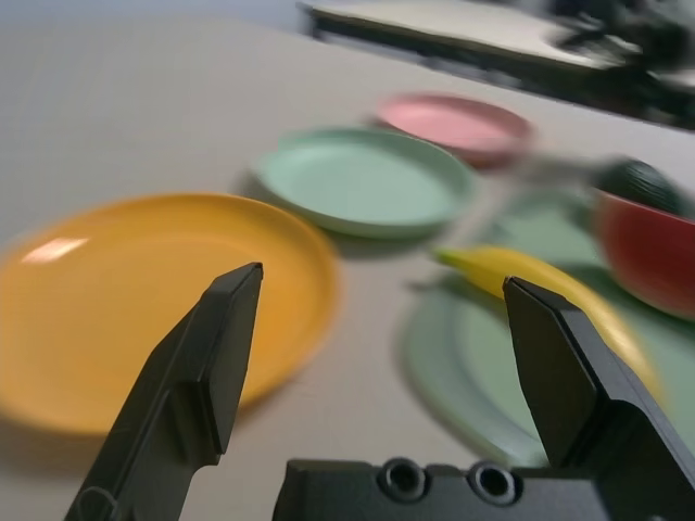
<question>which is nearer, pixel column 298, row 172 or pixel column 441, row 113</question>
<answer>pixel column 298, row 172</answer>
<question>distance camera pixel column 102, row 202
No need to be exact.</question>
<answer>about 355 mm</answer>
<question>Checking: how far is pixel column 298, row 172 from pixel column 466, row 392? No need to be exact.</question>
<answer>about 263 mm</answer>
